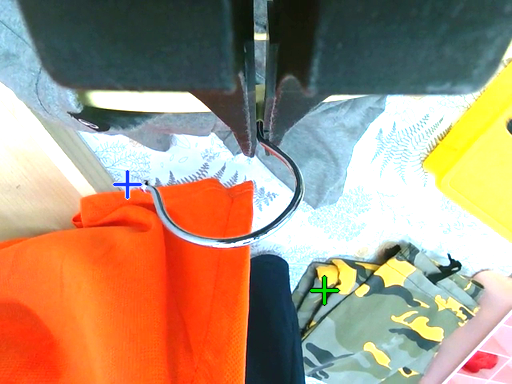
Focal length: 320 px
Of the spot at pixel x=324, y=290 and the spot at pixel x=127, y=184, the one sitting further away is the spot at pixel x=324, y=290.
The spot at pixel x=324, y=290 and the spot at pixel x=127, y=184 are 12.1 inches apart.
